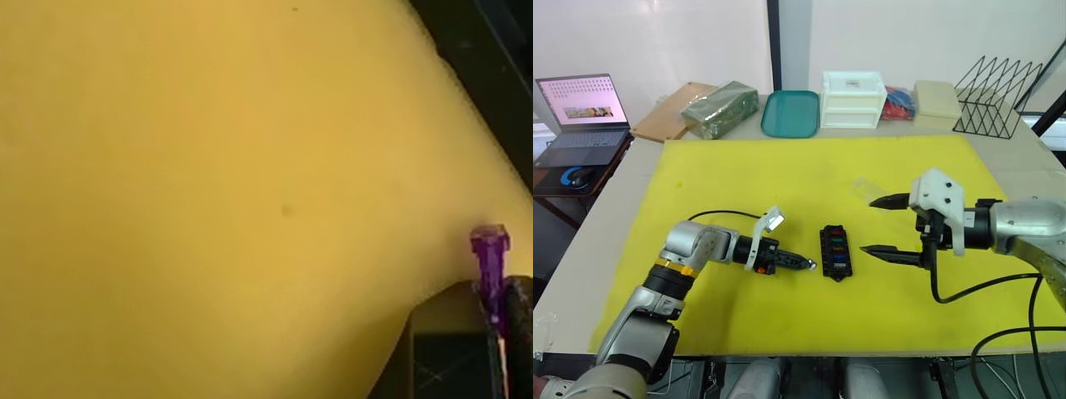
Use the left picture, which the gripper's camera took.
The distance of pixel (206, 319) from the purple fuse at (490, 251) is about 4.4 cm.
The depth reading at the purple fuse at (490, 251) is 10.2 cm.
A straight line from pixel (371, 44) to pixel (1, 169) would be 5.5 cm long.
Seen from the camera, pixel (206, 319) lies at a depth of 7.5 cm.
